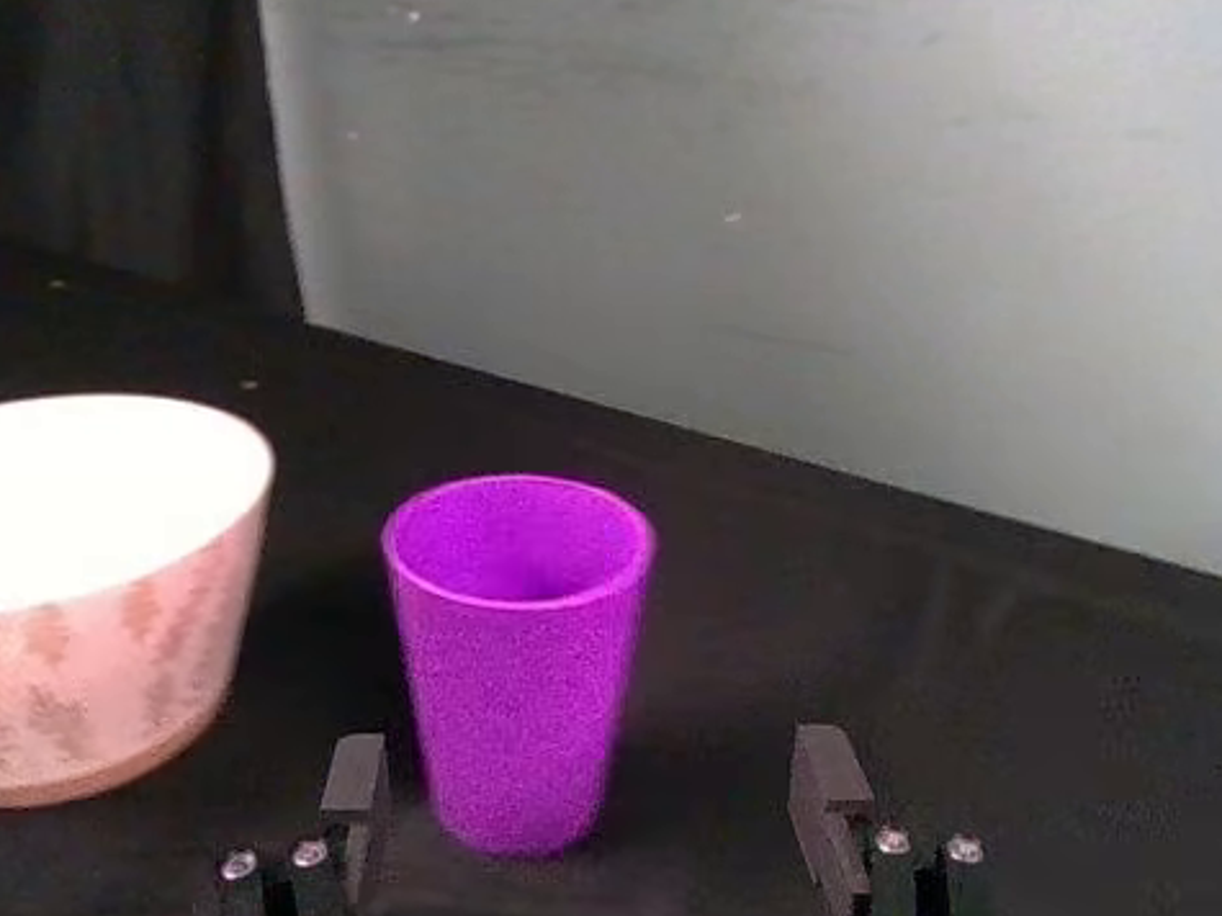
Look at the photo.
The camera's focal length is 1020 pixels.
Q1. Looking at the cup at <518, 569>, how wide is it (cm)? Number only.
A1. 5.6

